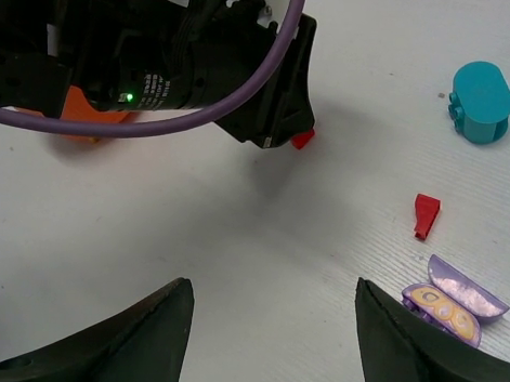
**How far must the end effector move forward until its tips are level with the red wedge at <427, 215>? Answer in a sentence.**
Counting only the direction the gripper points, the red wedge at <427, 215> is ahead of the jaw tips by 15.4 cm.

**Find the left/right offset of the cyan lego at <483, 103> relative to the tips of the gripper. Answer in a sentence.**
The left-right offset of the cyan lego at <483, 103> with respect to the end effector is 16.1 cm to the right.

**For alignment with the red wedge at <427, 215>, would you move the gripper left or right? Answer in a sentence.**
To line up with the red wedge at <427, 215>, the gripper must shift right.

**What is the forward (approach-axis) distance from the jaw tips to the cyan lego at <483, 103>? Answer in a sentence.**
In the gripper's forward direction, the gap from the tips to the cyan lego at <483, 103> measures 22.3 cm.

